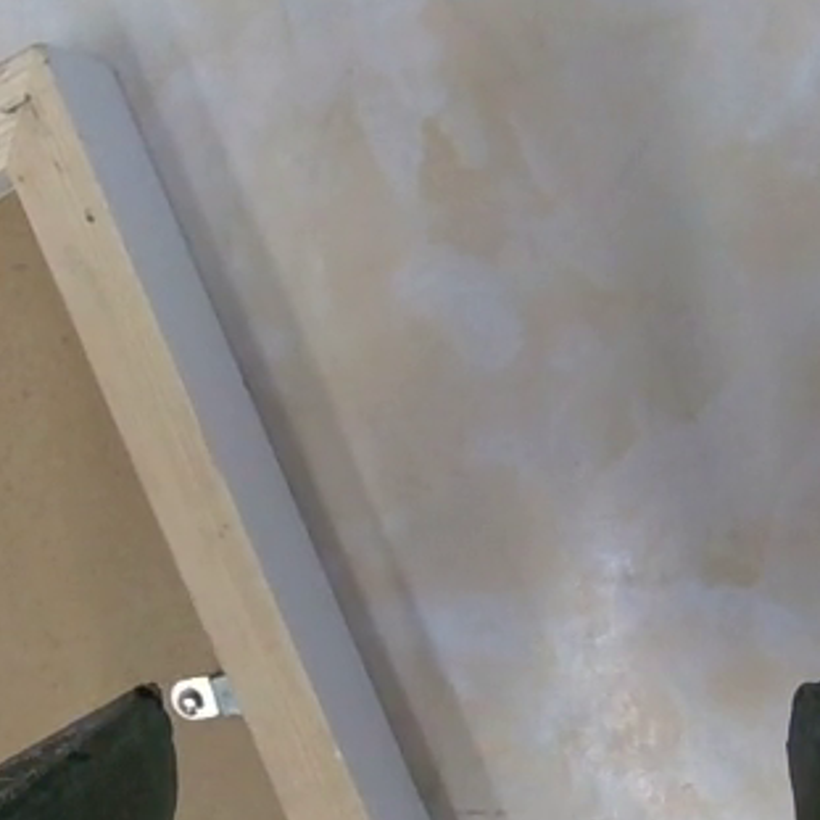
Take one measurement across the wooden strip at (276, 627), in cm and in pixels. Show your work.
Physical size: about 2.2 cm
Endpoints: (218, 652), (332, 604)
Apparent size = sqrt((332 - 218)^2 + (652 - 604)^2) = 124 px
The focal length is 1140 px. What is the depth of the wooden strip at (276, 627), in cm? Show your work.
Depth = focal length * physical size / apparent size = 1140 * 2.2 / 124 = 20.2 cm
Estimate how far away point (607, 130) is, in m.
0.18
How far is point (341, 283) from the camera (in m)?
0.20
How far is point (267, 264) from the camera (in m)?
0.20
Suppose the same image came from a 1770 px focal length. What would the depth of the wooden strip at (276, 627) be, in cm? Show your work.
Depth = focal length * physical size / apparent size = 1770 * 2.2 / 124 = 31.4 cm
